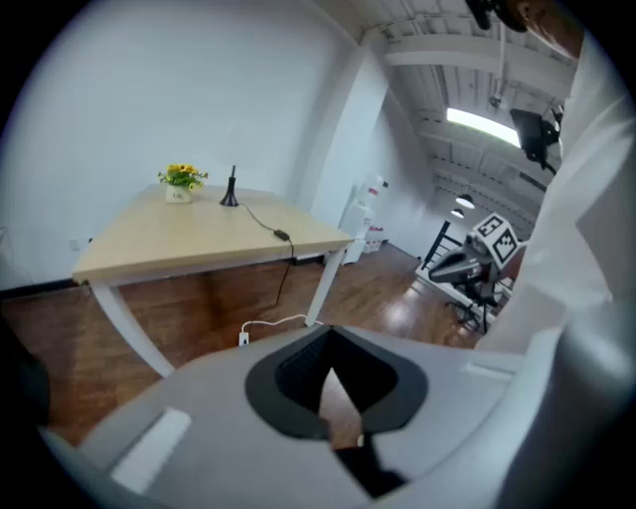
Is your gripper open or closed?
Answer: Your view doesn't make it clear whether the gripper is open or closed.
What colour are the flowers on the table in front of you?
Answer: Yellow
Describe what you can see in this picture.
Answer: A wide-angle view past a gripper shows a wooden-topped table holding a small pot of flowers and a black cone-shaped object with a cable, in a white-walled room with a brown wood floor, with part of a person at the right.
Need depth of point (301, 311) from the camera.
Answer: 1.1 m.
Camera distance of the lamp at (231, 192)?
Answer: 0.6 m.
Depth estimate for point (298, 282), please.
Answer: 1.4 m.
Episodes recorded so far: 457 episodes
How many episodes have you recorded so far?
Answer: 457 episodes
